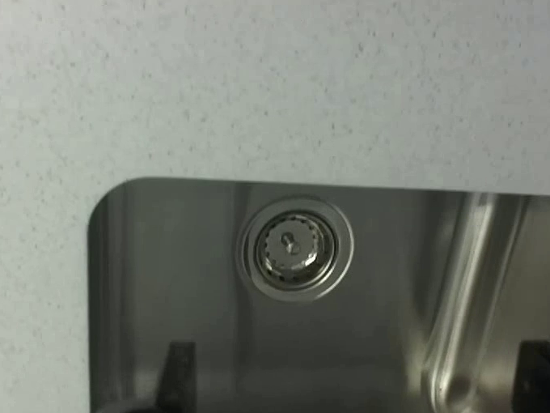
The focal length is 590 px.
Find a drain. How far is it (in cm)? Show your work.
Pixel: (295, 252)
Endpoints: (243, 243), (350, 255)
Size in pixels = √((350 - 243)² + (255 - 243)²) = 108 px
Physical size ≈ 11.3 cm
Distance from the camera = focal length · physical size / size in pixels = 590 · 11.3 / 108 = 61.7 cm
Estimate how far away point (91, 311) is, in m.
0.44
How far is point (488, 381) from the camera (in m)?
0.62
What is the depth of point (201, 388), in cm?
64.8
